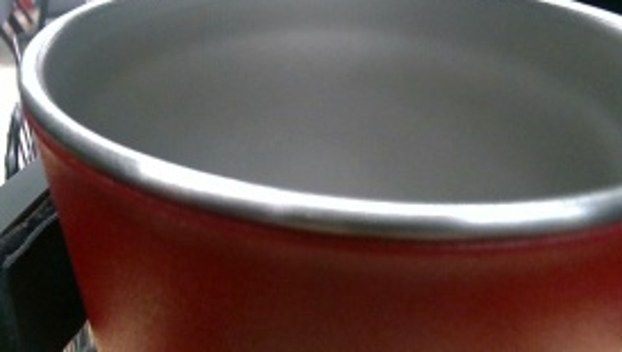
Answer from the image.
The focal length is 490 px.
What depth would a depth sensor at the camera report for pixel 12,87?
2479 millimetres
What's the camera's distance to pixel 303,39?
122 millimetres
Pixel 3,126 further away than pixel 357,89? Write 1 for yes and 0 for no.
1
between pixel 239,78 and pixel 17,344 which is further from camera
pixel 239,78
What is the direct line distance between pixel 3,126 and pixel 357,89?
2396 millimetres
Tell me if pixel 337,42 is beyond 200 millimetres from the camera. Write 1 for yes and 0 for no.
0
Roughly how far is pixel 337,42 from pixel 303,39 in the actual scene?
9 millimetres
